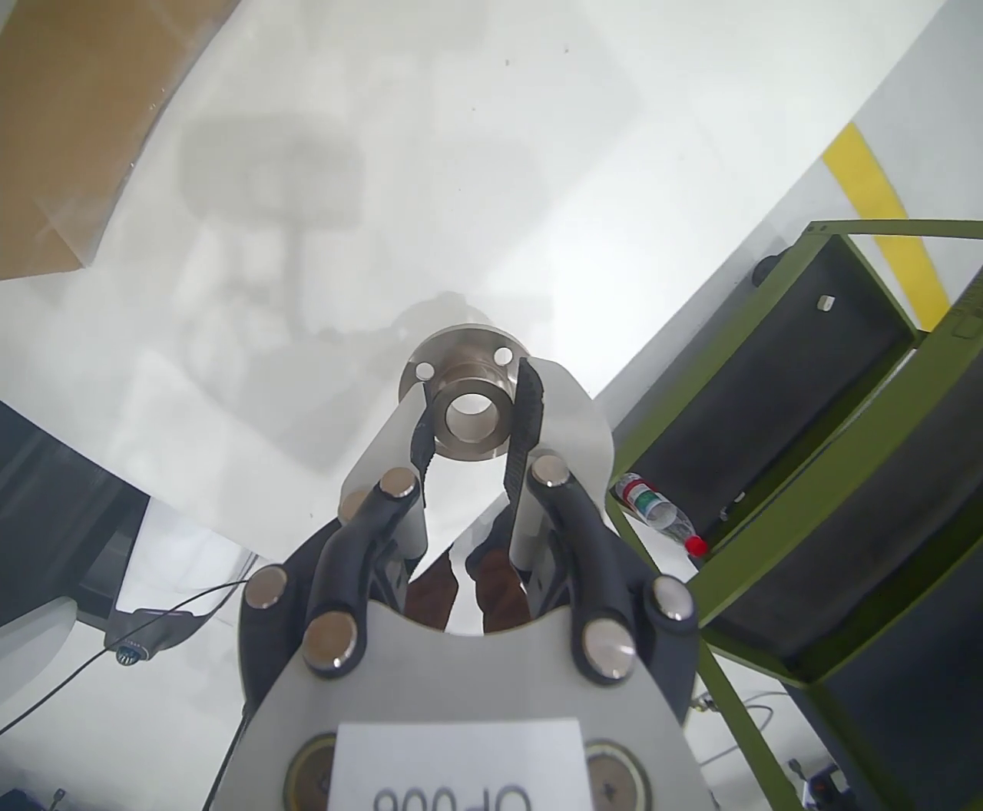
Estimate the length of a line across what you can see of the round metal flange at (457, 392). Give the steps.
Real size ≈ 4.9 cm
Opposite edges: (444, 456), (473, 324)
Size in pixels = sqrt((473 - 444)^2 + (456 - 324)^2) = 135 px
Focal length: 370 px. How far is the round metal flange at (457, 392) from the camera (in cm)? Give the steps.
Depth = focal length * real size / size in pixels = 370 * 4.9 / 135 = 13.4 cm
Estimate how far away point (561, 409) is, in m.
0.104
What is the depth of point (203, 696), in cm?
116.1
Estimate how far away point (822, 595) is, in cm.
54.4
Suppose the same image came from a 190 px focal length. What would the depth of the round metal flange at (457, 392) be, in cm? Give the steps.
Depth = focal length * real size / size in pixels = 190 * 4.9 / 135 = 6.9 cm
